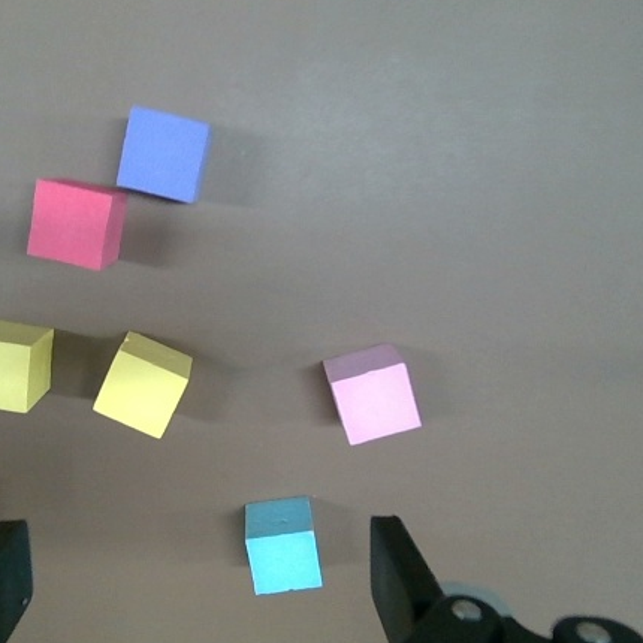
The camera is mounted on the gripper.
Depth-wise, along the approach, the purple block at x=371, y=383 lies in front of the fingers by 31.0 cm.
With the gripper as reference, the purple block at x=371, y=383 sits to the right.
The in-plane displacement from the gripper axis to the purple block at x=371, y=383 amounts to 12.2 cm right and 3.3 cm down.
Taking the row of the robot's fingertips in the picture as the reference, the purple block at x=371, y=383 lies above it.
